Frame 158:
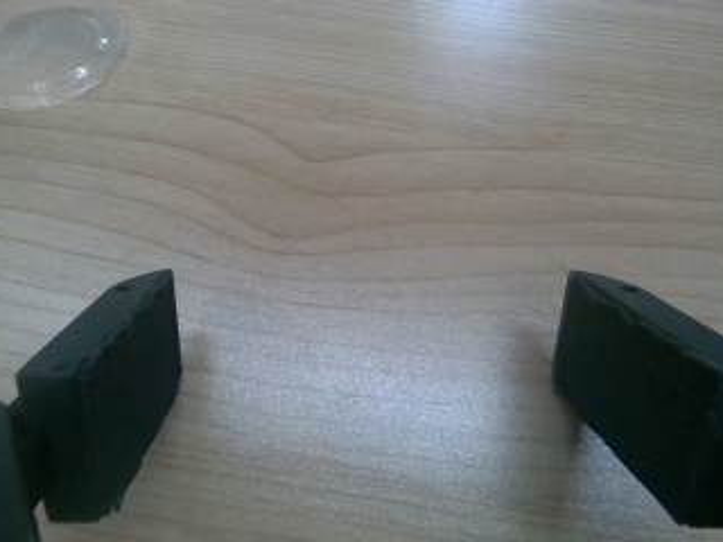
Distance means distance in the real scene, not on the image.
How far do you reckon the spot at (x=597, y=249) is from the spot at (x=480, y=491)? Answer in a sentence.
The Euclidean distance from the spot at (x=597, y=249) to the spot at (x=480, y=491) measures 6.5 cm.
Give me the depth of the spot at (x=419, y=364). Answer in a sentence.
The range from the camera to the spot at (x=419, y=364) is 10.6 cm.
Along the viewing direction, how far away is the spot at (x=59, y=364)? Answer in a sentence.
The z-distance from the camera to the spot at (x=59, y=364) is 5.8 cm.
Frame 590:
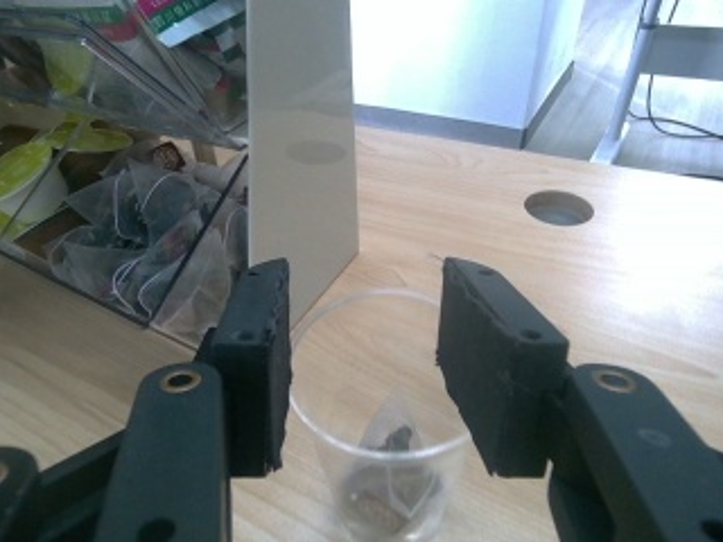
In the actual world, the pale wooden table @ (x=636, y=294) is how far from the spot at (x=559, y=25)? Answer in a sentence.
Going straight from the pale wooden table @ (x=636, y=294) to the spot at (x=559, y=25) covers 187.5 cm.
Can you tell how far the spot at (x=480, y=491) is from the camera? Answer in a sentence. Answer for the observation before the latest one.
Looking through the camera, the spot at (x=480, y=491) is about 9.5 cm away.
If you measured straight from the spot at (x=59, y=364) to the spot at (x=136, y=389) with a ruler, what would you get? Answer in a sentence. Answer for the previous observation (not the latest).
The distance of the spot at (x=59, y=364) from the spot at (x=136, y=389) is about 1.4 cm.
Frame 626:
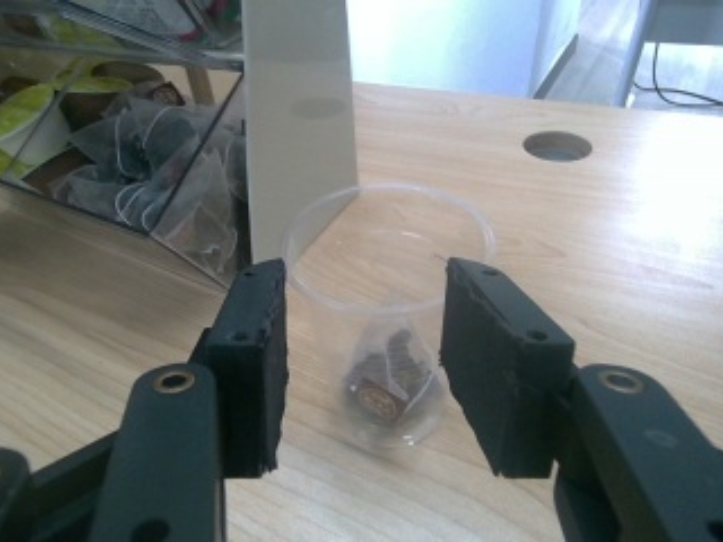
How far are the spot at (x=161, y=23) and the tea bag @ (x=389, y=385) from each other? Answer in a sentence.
The actual distance between the spot at (x=161, y=23) and the tea bag @ (x=389, y=385) is close to 18.4 cm.
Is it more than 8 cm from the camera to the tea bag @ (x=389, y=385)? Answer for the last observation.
Yes.
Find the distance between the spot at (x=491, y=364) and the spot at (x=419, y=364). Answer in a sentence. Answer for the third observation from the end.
The direct distance between the spot at (x=491, y=364) and the spot at (x=419, y=364) works out to 1.5 cm.
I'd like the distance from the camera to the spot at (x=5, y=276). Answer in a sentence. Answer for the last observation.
The spot at (x=5, y=276) appears at a camera distance of 31.3 cm.
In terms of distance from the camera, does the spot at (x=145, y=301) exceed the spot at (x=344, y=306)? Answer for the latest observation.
Yes.
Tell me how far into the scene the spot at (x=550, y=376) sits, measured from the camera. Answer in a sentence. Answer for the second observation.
Looking through the camera, the spot at (x=550, y=376) is about 7.7 cm away.
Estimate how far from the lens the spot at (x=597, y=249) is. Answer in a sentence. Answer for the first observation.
Along the camera's viewing axis, the spot at (x=597, y=249) is 12.3 cm out.
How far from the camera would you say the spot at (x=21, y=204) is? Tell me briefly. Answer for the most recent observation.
The spot at (x=21, y=204) sits 38.3 cm from the camera.
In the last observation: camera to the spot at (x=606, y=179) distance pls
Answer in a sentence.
Looking through the camera, the spot at (x=606, y=179) is about 35.7 cm away.
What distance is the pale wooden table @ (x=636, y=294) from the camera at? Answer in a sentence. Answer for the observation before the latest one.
The camera is separated from the pale wooden table @ (x=636, y=294) by 31.8 cm.
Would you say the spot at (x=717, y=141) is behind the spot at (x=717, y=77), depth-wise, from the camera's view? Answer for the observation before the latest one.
Yes.
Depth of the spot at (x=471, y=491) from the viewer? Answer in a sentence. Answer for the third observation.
By my estimate, the spot at (x=471, y=491) is 19.5 cm from the camera.
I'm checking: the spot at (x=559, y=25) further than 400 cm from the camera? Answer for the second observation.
No.
